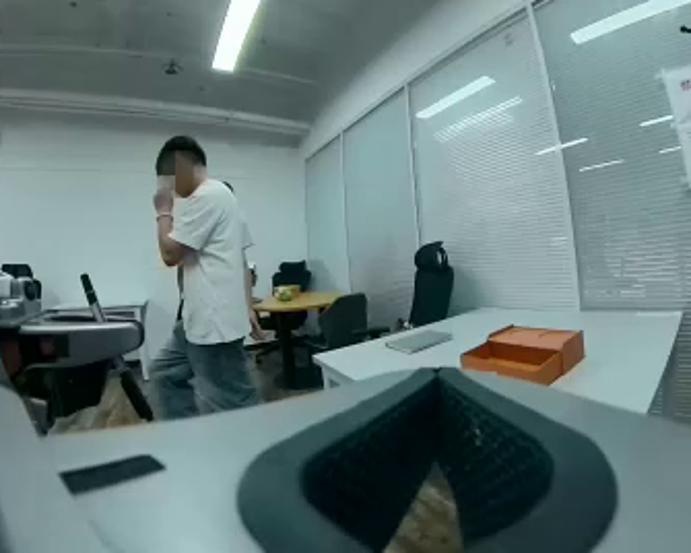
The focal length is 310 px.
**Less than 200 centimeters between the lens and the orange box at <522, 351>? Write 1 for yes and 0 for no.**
1

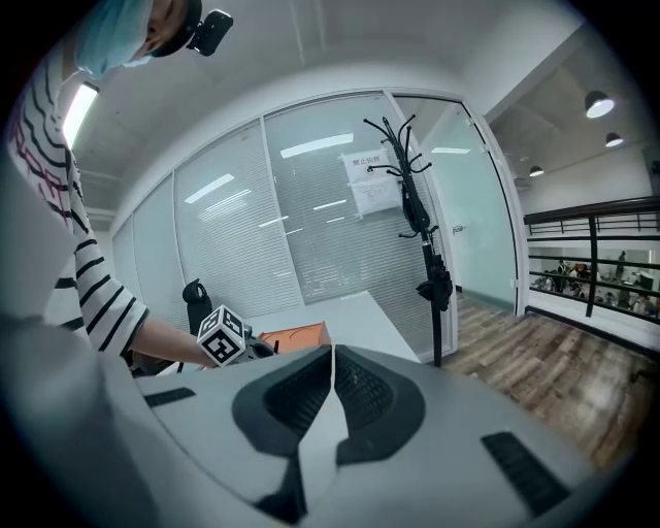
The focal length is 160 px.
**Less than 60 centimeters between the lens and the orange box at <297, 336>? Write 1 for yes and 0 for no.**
1

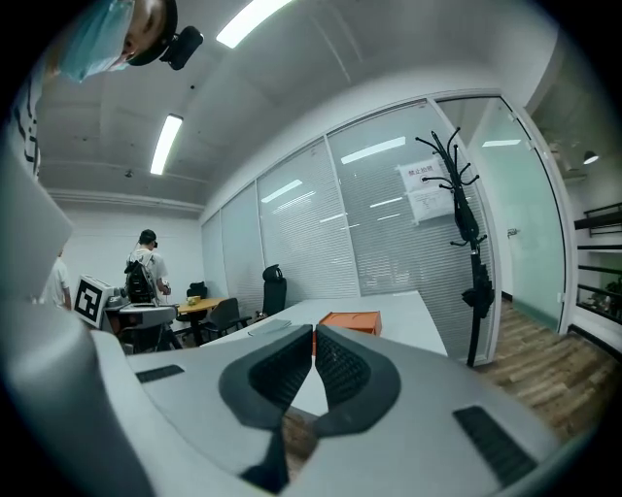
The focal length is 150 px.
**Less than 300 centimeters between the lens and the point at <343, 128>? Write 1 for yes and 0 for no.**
1

